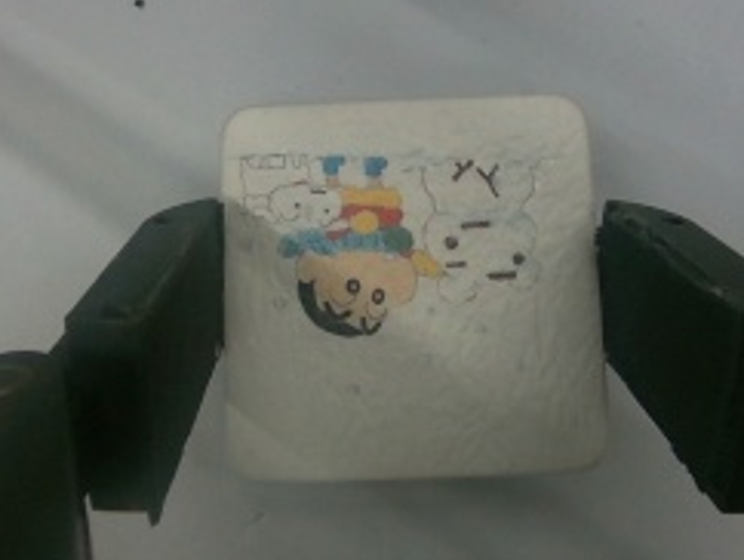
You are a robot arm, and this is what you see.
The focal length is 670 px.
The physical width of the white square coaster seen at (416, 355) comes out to 0.048m.
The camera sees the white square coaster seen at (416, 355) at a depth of 0.085m.
